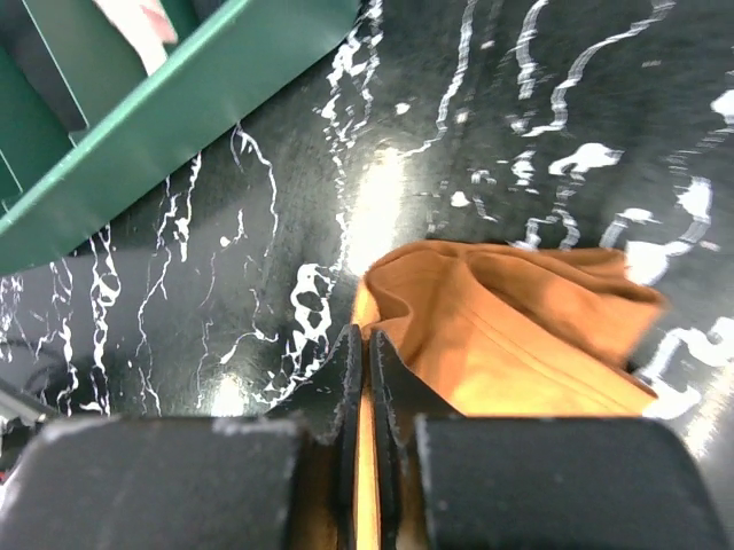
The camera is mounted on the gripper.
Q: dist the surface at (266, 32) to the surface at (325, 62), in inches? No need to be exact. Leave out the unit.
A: 2
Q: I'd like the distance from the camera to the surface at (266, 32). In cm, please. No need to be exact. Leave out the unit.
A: 16
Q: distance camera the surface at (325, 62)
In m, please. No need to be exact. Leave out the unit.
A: 0.21
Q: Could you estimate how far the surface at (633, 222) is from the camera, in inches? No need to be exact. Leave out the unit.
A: 7
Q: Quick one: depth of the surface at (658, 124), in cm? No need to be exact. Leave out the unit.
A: 17
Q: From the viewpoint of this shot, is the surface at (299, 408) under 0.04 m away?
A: no
